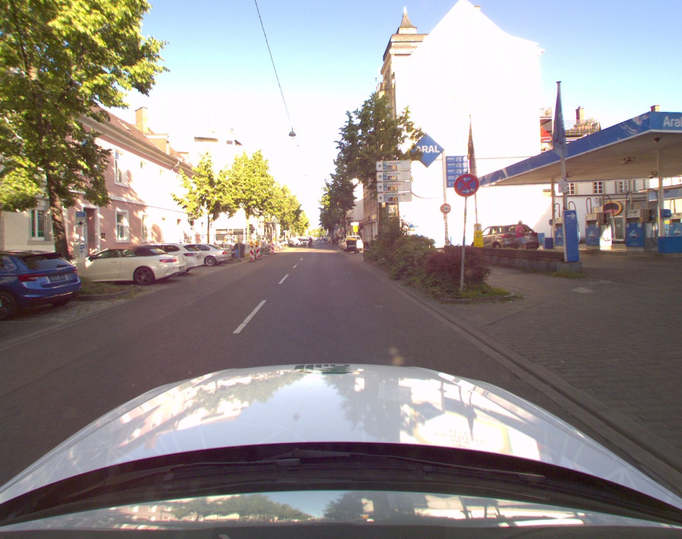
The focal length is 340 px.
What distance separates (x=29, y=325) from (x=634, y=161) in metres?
20.7

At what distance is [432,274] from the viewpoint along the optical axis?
9106 millimetres

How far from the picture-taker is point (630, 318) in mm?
5889

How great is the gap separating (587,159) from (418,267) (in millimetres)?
9320

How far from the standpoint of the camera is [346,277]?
516 inches

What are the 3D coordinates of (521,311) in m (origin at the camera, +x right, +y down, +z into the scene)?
(3.37, 0.74, 6.82)

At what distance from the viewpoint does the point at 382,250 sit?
1730 cm

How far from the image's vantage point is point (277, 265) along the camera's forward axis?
2009cm

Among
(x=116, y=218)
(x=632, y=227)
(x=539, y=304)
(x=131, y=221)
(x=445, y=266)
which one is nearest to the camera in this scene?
(x=539, y=304)

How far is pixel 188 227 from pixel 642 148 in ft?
103

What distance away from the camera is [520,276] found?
11.1 metres

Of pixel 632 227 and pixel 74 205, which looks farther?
pixel 632 227

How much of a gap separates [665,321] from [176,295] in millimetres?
10743

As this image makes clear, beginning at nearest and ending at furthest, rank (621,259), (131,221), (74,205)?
(74,205) → (621,259) → (131,221)

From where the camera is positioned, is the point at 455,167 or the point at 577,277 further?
the point at 455,167

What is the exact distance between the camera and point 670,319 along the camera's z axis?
578 centimetres

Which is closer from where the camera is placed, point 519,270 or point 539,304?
point 539,304

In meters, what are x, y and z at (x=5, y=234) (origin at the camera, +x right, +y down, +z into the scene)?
(-13.37, -1.35, 12.58)

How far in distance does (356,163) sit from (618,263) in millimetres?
11587

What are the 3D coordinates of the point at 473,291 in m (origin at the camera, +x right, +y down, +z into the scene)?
(2.97, 0.47, 8.14)

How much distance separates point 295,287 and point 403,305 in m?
4.10

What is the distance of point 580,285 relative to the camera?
898cm

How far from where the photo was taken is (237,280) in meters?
12.9
